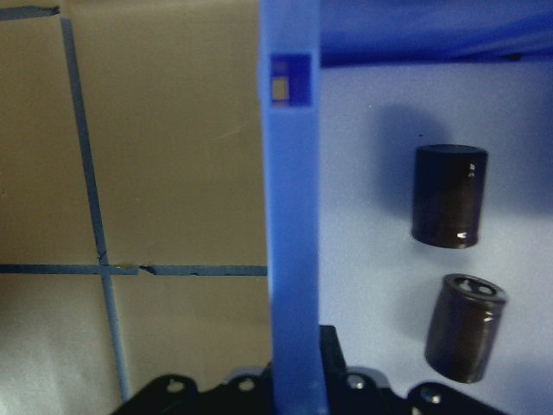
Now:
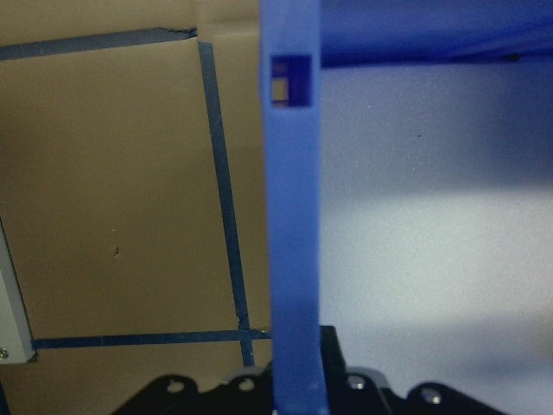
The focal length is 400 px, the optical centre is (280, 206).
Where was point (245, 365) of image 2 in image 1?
[106, 297]
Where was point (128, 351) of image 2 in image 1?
[11, 279]
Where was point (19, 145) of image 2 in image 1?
out of view
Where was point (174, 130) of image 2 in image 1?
[43, 90]
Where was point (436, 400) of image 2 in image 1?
on the gripper
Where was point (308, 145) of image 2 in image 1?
moved
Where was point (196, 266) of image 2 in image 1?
[63, 208]
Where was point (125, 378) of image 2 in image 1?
[10, 303]
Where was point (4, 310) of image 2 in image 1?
out of view
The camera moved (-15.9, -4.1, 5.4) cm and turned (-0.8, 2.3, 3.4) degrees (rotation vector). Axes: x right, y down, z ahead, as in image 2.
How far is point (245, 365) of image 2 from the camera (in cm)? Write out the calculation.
Same point in image 1: (106, 297)
Lens distortion: small
With the camera's turn undone = (106, 297) rotated by (0.8, -2.3, -3.4) degrees = (93, 304)
Disparity in x = 93 - 245 = -152 px
Pixels from centre = 93 - 280 = -187 px
Depth = (focal length * move right - pixels from centre * move ahead) / disparity = (400 * (-15.9) - (-187) * 5.4) / (-152) = (-6360 - (-1009.8)) / (-152) = -5350.2 / (-152) = 35.2 cm
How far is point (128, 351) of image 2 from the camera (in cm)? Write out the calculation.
Same point in image 1: (11, 279)
Lens distortion: small
With the camera's turn undone = (11, 279) rotated by (0.8, -2.3, -3.4) degrees = (-7, 292)
Disparity in x = -7 - 128 = -135 px
Pixels from centre = -7 - 280 = -287 px
Depth = (focal length * move right - pixels from centre * move ahead) / disparity = (400 * (-15.9) - (-287) * 5.4) / (-135) = (-6360 - (-1549.8)) / (-135) = -4810.2 / (-135) = 35.6 cm
